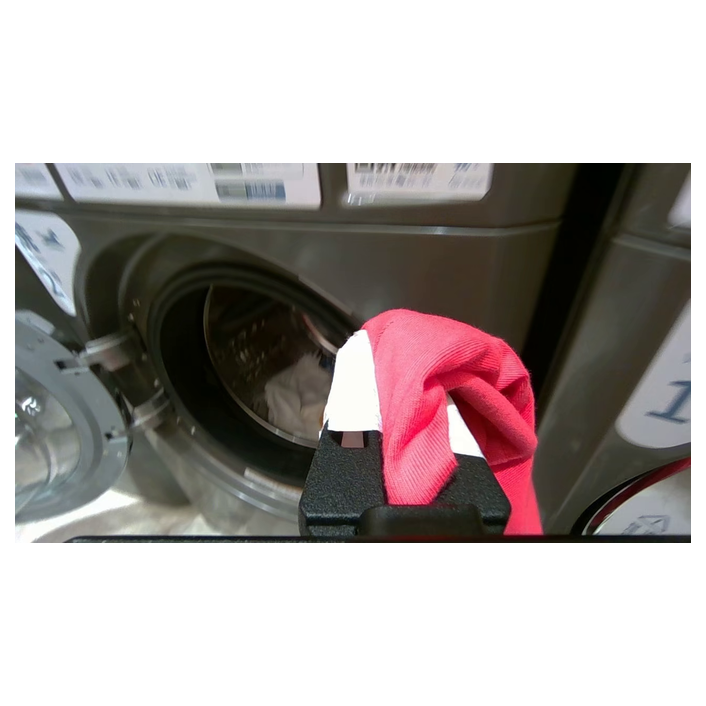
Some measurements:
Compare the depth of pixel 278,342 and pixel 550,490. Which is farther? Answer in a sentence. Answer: From the camera's viewpoint, the farther of pixel 278,342 and pixel 550,490 is pixel 278,342.
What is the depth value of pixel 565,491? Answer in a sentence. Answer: Judging by eye, pixel 565,491 is 36.1 centimeters from the camera.
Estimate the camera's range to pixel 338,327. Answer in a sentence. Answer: The camera is separated from pixel 338,327 by 36.5 centimeters.
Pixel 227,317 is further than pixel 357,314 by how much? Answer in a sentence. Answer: The depth gap between pixel 357,314 and the farther pixel 227,317 is 32.5 centimeters.
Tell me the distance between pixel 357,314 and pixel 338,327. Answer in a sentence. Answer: Between pixel 357,314 and pixel 338,327, the distance is 5.8 centimeters.
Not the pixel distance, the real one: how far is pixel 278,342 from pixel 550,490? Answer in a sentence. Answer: distance from pixel 278,342 to pixel 550,490 is roughly 60.1 centimeters
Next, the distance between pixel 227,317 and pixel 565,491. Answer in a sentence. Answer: The vector from pixel 227,317 to pixel 565,491 has a length of 57.9 centimeters.
